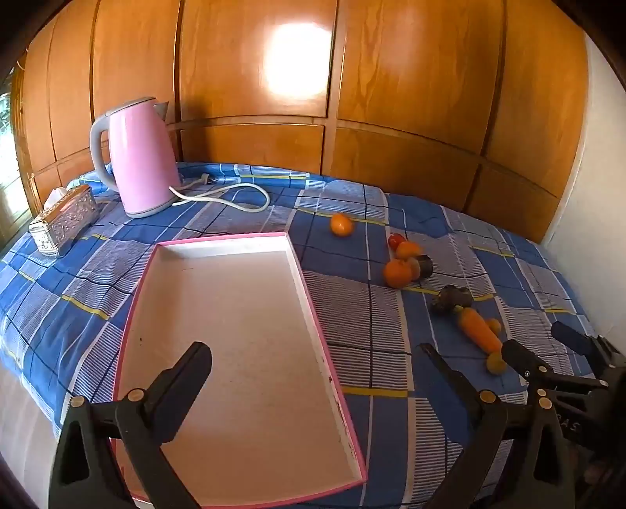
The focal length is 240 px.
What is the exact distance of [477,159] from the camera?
0.44m

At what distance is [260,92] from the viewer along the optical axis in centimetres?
41.0

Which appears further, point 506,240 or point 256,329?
point 506,240

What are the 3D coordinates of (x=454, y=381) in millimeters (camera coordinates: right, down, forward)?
(53, 40, 70)

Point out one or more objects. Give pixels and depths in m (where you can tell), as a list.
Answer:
- white cord (235, 196)
- silver tissue box (65, 219)
- wooden panelled wall (352, 98): 0.405 m
- pink kettle (141, 161): 0.333 m
- pink-rimmed white tray (243, 243): 0.310 m

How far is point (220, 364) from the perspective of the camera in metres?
0.20

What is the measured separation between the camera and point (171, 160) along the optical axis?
39.4 centimetres

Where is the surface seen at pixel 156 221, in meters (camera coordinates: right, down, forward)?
(-0.292, -0.096, 0.380)

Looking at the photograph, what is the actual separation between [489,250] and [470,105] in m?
0.34

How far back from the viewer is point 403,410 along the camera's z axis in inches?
7.05

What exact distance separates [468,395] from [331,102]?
544 mm

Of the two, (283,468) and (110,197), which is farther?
(110,197)

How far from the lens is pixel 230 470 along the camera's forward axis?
0.13m

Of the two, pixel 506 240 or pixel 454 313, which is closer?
pixel 454 313

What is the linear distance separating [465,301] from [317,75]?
0.50 meters

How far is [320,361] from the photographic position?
206 millimetres

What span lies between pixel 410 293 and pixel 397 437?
0.631 ft

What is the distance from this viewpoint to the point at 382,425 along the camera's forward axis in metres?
0.17
